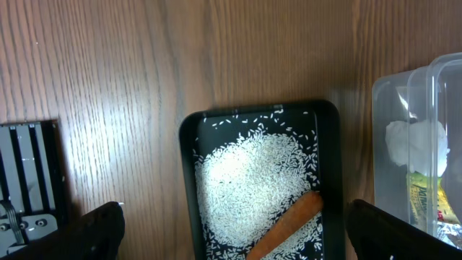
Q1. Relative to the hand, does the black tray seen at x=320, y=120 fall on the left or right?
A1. right

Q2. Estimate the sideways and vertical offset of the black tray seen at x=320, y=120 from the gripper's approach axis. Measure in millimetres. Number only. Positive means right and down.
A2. [115, 51]

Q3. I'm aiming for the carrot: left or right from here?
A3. right

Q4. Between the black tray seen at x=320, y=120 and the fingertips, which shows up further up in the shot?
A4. the black tray seen at x=320, y=120

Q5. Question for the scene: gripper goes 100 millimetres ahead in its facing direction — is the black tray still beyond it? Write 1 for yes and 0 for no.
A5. 1

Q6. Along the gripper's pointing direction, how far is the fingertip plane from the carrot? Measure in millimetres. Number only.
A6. 157

